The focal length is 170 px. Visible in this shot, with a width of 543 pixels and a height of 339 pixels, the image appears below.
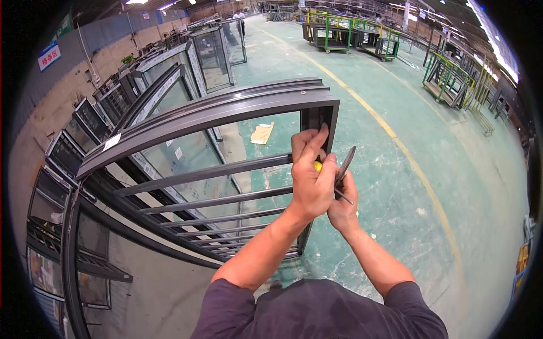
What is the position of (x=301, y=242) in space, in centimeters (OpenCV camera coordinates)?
(18.9, 45.6, 114.6)

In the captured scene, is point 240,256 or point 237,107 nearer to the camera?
point 237,107

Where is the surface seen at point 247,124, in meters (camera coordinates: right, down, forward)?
(-0.355, -0.701, 2.226)

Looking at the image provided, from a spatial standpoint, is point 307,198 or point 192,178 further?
point 192,178

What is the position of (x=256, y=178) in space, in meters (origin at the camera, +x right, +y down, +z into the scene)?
(-0.189, 0.007, 1.811)

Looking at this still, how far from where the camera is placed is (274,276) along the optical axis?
1252mm

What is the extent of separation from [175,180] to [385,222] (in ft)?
5.764

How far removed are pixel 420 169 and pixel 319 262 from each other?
1.725 metres

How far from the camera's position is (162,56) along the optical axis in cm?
92.7

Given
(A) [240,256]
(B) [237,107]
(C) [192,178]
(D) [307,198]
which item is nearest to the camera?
(B) [237,107]

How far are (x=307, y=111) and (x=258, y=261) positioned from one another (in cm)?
28.5

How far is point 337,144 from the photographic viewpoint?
71.62 inches

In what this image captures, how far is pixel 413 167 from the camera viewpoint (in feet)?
5.469

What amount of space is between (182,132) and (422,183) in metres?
2.372

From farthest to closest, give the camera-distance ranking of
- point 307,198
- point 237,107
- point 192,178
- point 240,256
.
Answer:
point 192,178, point 240,256, point 307,198, point 237,107

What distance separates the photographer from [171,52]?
3.212 ft

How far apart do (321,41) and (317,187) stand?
16.165ft

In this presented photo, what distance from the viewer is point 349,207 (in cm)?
33.5

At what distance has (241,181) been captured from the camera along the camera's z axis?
5.556 ft

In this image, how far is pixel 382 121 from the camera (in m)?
1.938

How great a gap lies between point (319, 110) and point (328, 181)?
0.393ft

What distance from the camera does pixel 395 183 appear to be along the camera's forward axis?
1602 millimetres
